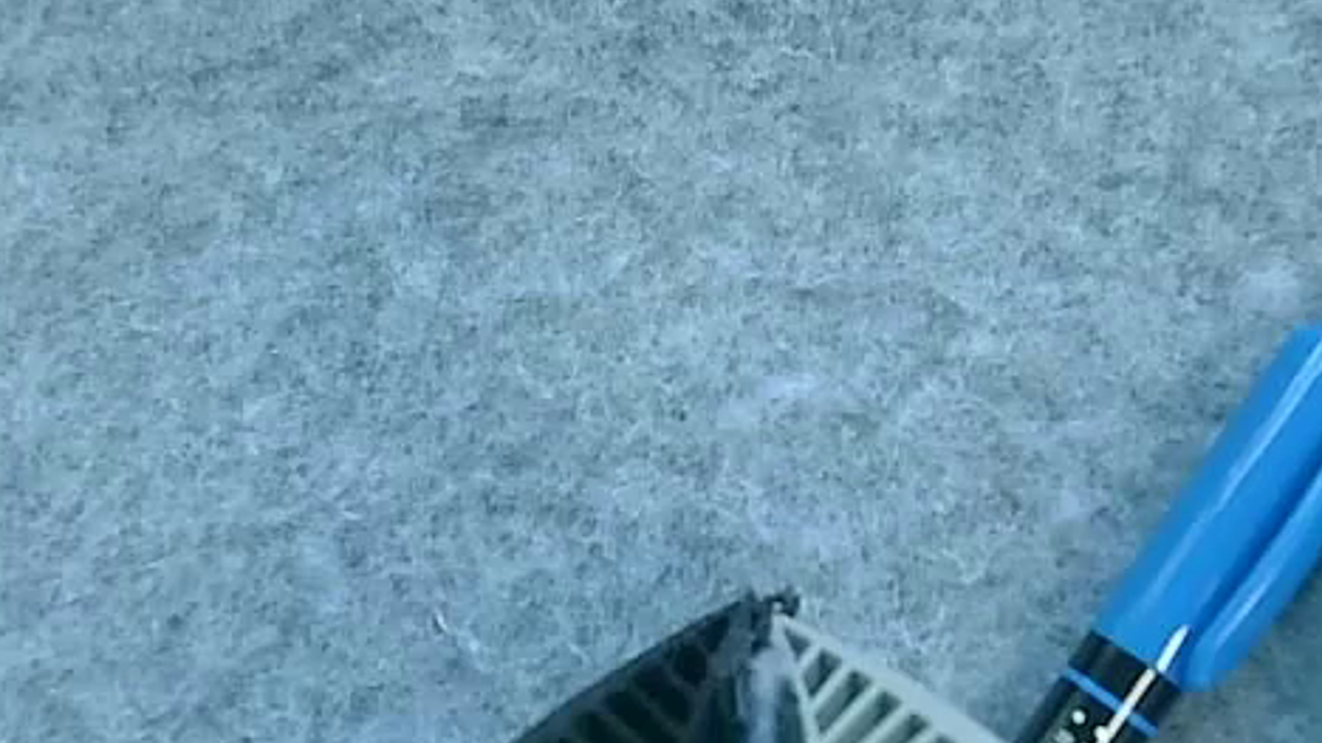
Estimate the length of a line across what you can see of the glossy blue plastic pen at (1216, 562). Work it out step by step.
Real size ≈ 1.3 cm
Opposite edges: (1162, 525), (1284, 608)
Size in pixels = √((1284 - 1162)² + (608 - 525)²) = 148 px
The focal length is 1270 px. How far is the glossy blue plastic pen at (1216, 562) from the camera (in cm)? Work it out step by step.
Distance = focal length · real size / size in pixels = 1270 · 1.3 / 148 = 11.2 cm
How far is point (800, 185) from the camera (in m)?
0.159
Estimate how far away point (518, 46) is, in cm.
17.5
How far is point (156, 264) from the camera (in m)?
0.177
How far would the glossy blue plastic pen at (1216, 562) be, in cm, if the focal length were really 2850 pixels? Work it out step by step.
Distance = focal length · real size / size in pixels = 2850 · 1.3 / 148 = 25.0 cm
